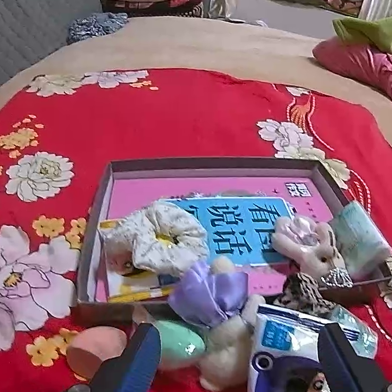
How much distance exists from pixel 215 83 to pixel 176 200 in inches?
15.58

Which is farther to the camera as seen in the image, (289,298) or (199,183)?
(199,183)

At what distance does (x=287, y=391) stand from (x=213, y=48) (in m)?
1.100

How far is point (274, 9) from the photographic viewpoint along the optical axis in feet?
8.229

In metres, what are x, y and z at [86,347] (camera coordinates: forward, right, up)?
(0.210, -0.087, -0.110)

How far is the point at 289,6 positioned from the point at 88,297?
3.052 metres

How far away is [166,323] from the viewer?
22.5 cm

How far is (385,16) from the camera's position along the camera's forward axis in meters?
2.290

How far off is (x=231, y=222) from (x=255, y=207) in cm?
4.5

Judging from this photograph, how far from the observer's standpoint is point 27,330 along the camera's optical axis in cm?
22.7

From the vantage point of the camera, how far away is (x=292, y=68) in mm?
980

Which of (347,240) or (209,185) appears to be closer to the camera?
(347,240)

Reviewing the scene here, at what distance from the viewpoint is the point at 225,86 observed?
2.242 ft

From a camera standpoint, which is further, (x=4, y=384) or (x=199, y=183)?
(x=199, y=183)

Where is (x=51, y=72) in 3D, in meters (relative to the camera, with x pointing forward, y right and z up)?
(0.798, -0.424, 0.367)

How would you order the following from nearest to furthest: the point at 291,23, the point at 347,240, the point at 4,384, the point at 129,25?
the point at 4,384
the point at 347,240
the point at 129,25
the point at 291,23

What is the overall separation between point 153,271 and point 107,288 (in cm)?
4.6

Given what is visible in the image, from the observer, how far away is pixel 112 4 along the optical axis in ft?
5.279

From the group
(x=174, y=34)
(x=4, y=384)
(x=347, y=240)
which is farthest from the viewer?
(x=174, y=34)

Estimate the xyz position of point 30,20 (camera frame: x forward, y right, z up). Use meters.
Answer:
(0.870, -0.596, 0.634)

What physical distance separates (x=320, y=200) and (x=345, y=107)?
40.6 cm

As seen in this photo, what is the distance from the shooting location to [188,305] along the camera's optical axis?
0.221 m

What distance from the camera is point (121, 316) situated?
25.2cm
